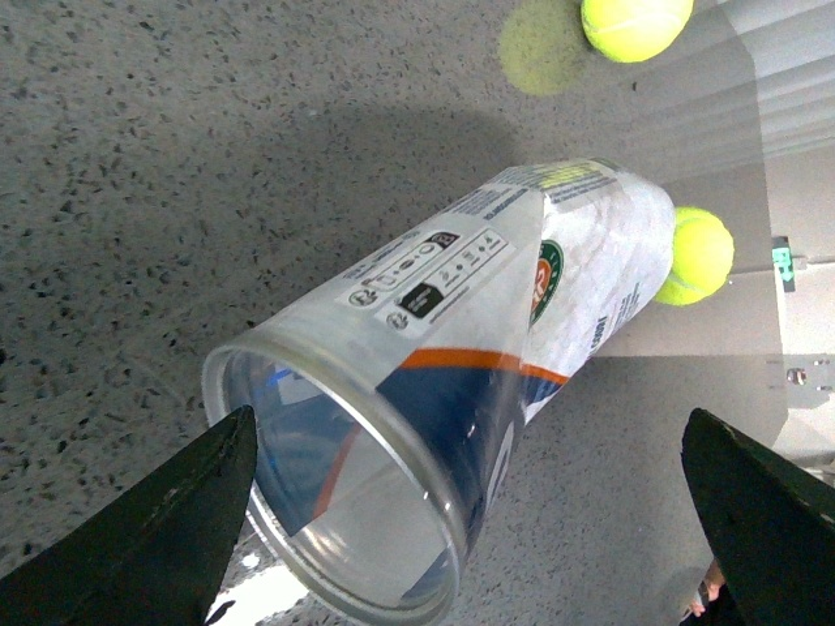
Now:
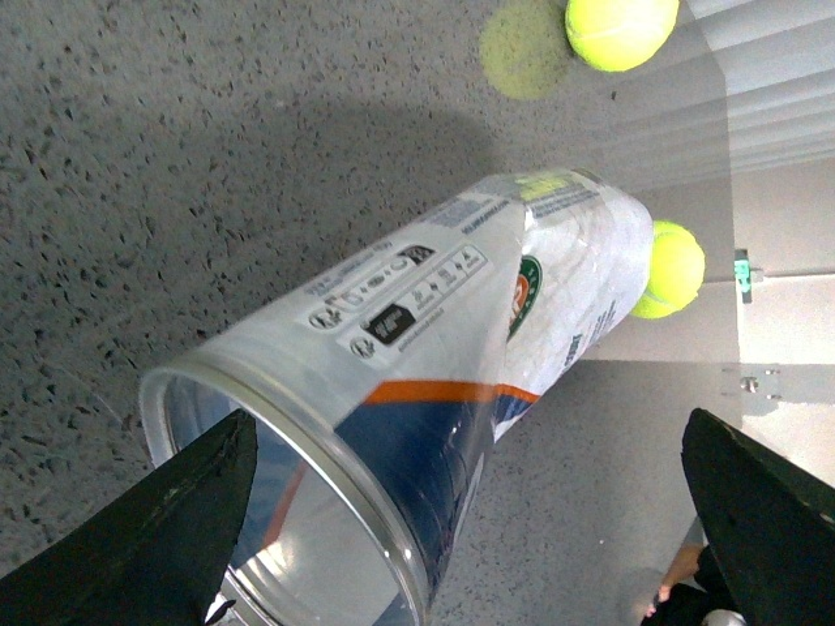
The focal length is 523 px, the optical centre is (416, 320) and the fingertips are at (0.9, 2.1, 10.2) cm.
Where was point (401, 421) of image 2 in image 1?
[434, 383]
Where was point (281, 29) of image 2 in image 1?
[311, 44]
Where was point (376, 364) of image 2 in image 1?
[410, 334]
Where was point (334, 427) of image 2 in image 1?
[376, 386]
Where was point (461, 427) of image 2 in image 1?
[490, 391]
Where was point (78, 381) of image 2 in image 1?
[149, 366]
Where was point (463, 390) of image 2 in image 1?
[490, 358]
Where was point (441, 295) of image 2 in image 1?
[467, 274]
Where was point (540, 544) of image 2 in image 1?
[577, 529]
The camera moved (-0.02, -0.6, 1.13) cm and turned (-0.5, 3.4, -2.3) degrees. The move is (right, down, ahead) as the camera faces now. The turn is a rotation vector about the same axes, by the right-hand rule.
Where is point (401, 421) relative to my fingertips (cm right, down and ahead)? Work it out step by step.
Match in image 1: (434, 383)
Lens distortion: small
Without the rotation = (434, 383) rotated by (0.5, -3.4, 2.3) degrees = (401, 378)
Disparity in y = 378 − 421 = -43 px
Pixels from centre = 378 − 320 = 58 px
Depth = (focal length × move down − pixels from centre × move ahead) / disparity = (523 × (-0.6) − 58 × 1.13) / (-43) = (-313.8 − 65.54) / (-43) = -379.34 / (-43) = 8.8 cm
Right of the camera = (x − centre x) × depth / focal length = (401 − 416) × 8.8 / 523 = -0.3 cm
Down from the camera = (y − centre y) × depth / focal length = (421 − 320) × 8.8 / 523 = 1.7 cm
Offset = (right, down, depth) − fingertips = (-0.3, 1.7, 8.8) − (0.9, 2.1, 10.2) = (-1.2, -0.4, -1.4) cm
Between the fingers? yes
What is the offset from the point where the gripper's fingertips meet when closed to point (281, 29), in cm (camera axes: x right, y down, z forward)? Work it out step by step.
Match in image 1: (311, 44)
Lens distortion: small
Without the rotation = (311, 44) rotated by (0.5, -3.4, 2.3) degrees = (289, 30)
Disparity in x = 289 − 281 = 8 px, too small to triangulate
Depth ≈ 16.5 cm
Right of the camera = (x − centre x) × depth / focal length = (281 − 416) × 16.5 / 523 = -4.3 cm
Down from the camera = (y − centre y) × depth / focal length = (29 − 320) × 16.5 / 523 = -9.2 cm
Offset = (right, down, depth) − fingertips = (-4.3, -9.2, 16.5) − (0.9, 2.1, 10.2) = (-5.2, -11.3, 6.3) cm
Between the fingers? no
